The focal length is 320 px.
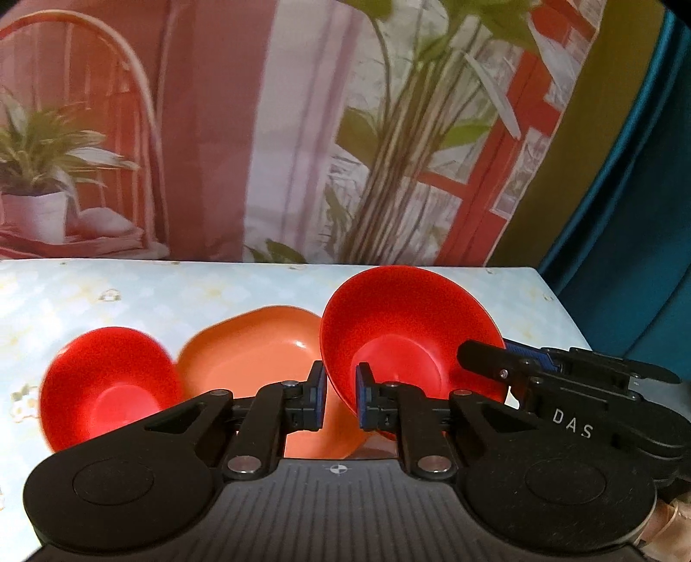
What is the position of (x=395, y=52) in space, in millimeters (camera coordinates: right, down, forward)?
(62, -258, 275)

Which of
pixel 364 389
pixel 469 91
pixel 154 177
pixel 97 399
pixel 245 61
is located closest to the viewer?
pixel 364 389

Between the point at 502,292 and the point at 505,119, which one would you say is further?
the point at 502,292

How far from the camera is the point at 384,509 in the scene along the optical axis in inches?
1.87

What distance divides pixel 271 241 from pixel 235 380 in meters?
0.238

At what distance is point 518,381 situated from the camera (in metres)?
0.160

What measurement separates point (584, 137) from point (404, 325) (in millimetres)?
529

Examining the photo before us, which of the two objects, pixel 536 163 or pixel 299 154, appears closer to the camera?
pixel 299 154

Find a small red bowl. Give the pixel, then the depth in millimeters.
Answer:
(108, 384), 208 millimeters

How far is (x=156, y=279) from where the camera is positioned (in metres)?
0.325

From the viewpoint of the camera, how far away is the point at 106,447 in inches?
2.13

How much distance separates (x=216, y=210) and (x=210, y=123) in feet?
0.399

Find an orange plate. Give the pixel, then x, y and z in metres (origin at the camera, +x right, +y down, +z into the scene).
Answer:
[258,350], at (-0.071, 0.052, 0.280)

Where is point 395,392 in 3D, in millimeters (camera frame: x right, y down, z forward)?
(19, 34, 104)

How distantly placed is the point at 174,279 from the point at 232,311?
0.282 ft

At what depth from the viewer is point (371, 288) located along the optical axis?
0.216 metres

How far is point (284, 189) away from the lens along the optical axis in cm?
38.9

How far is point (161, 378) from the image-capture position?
8.13 inches

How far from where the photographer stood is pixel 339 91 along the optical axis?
30.5 centimetres
